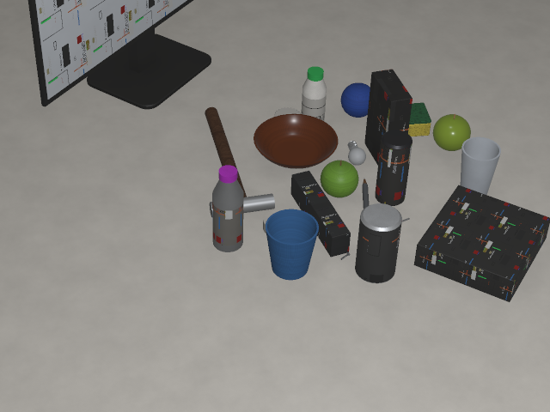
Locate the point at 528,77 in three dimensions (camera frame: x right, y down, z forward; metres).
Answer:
(0.514, -0.260, 2.328)

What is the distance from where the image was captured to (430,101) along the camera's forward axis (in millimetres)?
2256

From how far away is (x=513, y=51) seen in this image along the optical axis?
94.43 inches

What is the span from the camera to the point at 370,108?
6.828 feet

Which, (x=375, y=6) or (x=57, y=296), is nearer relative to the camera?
(x=57, y=296)

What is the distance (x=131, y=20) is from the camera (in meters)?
2.17

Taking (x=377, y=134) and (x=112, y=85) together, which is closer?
(x=377, y=134)

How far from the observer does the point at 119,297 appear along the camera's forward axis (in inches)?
72.02

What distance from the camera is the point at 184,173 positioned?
2.07m

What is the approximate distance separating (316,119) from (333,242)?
1.102 ft

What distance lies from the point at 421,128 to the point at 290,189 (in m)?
0.29

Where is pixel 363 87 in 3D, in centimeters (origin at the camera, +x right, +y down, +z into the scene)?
(16.8, -22.5, 217.3)

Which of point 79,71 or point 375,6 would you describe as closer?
point 79,71

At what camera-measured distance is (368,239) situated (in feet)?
5.94

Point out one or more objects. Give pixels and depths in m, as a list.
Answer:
- box [386, 109]: 2.006 m
- can [378, 243]: 1.805 m

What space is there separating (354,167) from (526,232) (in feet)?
1.04

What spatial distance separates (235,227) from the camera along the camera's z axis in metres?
1.88

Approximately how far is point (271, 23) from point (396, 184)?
24.90 inches
